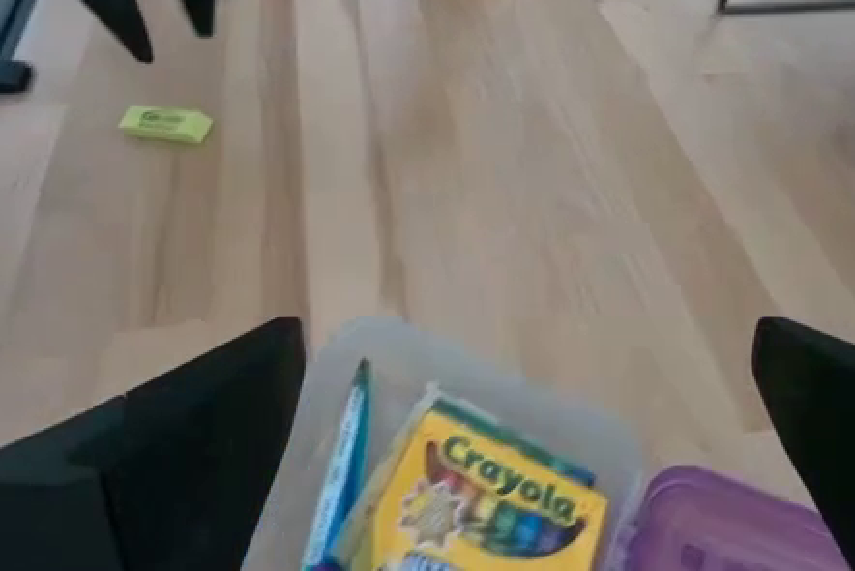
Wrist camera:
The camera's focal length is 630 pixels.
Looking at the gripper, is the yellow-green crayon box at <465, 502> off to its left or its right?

The answer is left.

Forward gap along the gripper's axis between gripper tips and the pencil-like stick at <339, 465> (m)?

Still 0.100 meters.

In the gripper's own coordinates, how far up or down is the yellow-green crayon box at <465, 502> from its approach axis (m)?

In gripper coordinates, the vertical correction needed to align with the yellow-green crayon box at <465, 502> is 0.101 meters down.

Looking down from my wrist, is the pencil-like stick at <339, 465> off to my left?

Yes

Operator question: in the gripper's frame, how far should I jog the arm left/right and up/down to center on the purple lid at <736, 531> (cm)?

The sideways and vertical offset from the gripper's axis to the purple lid at <736, 531> is 9.0 centimeters to the right and 13.0 centimeters down.

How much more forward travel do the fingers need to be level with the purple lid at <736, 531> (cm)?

Estimated 8.3 centimeters.

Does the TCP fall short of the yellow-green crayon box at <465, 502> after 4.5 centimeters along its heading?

Yes

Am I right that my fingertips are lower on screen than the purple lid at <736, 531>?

No.

